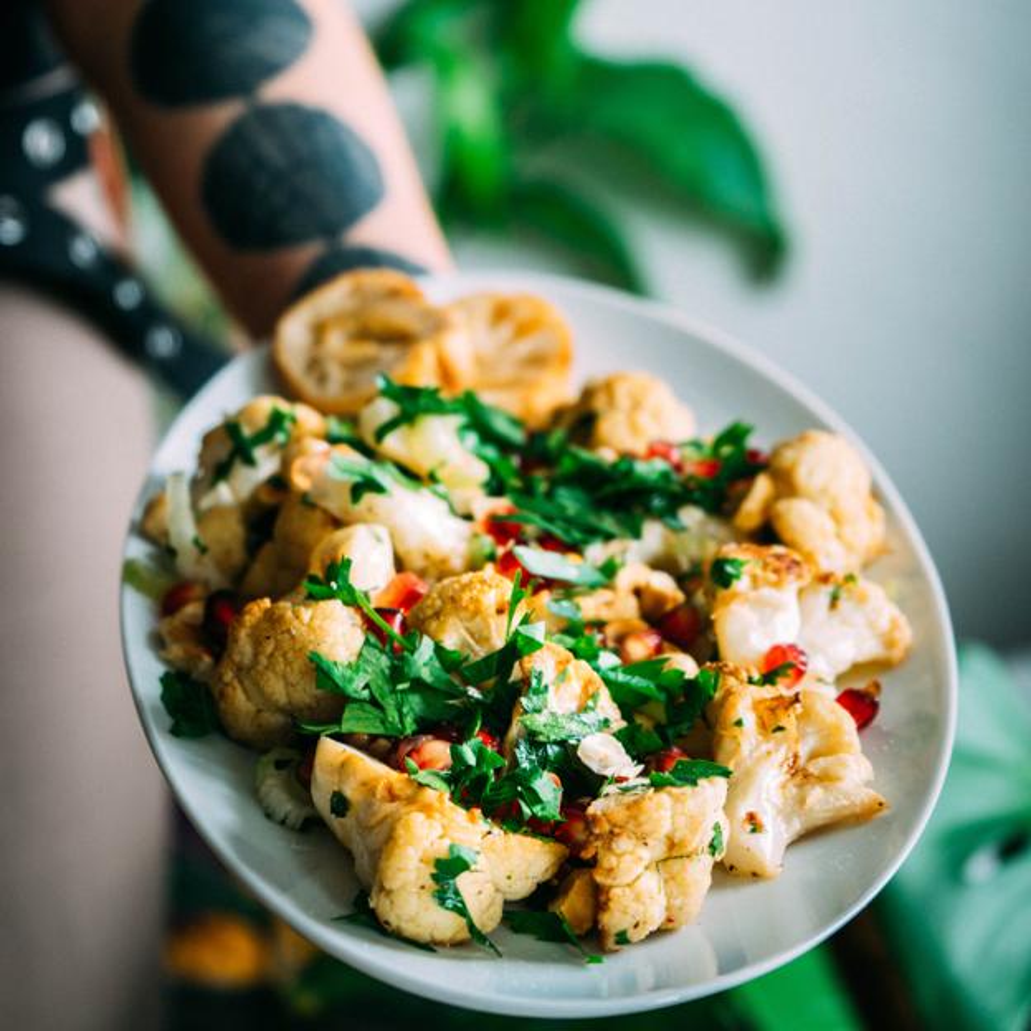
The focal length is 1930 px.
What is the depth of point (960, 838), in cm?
97.2
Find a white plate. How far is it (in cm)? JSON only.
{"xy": [731, 902], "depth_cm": 53.5}
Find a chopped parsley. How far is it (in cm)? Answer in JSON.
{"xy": [453, 893], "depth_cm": 50.5}
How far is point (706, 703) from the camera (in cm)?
55.8
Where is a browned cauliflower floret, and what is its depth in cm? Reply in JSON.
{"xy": [415, 843], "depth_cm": 50.6}
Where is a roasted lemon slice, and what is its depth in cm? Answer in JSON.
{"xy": [364, 341], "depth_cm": 67.7}
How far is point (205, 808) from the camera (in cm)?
53.4
